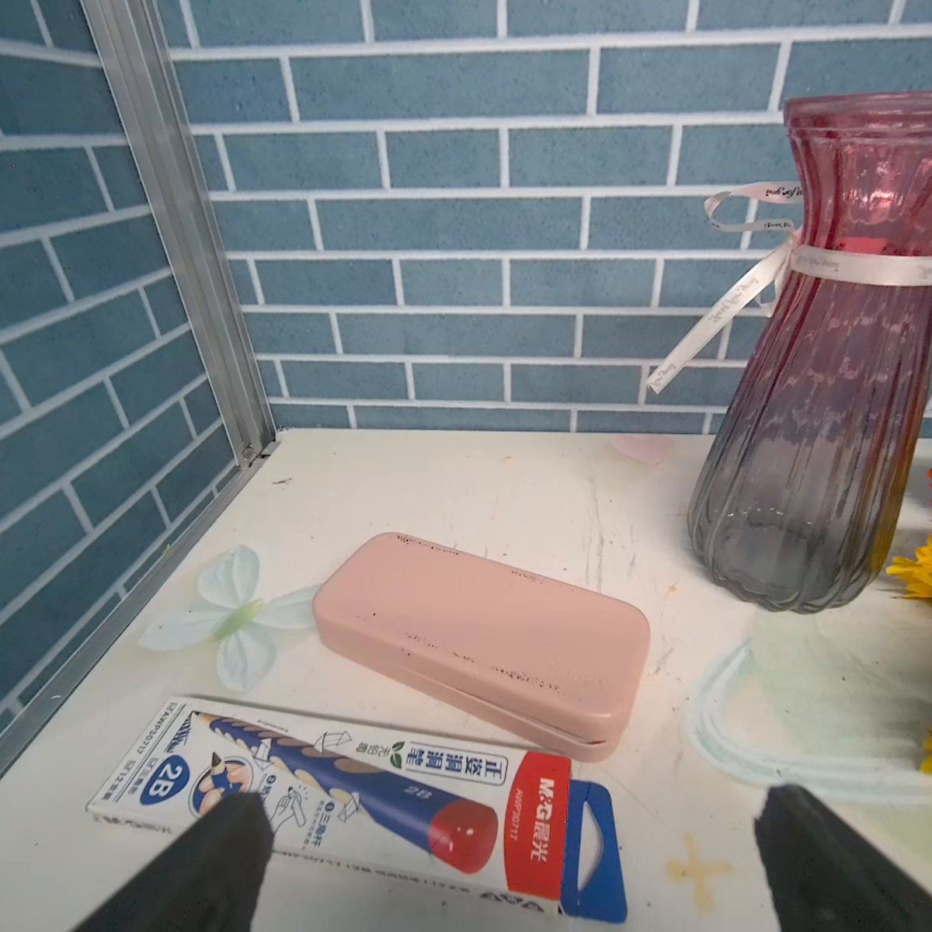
Needed: the hand-frame displacement taking the fingertips to the plum-purple vase. In inches, please. Round it.

right: 5, then up: 4, then forward: 6

Say whether the pink case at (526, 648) is less than 13 in from the pincer tips.

yes

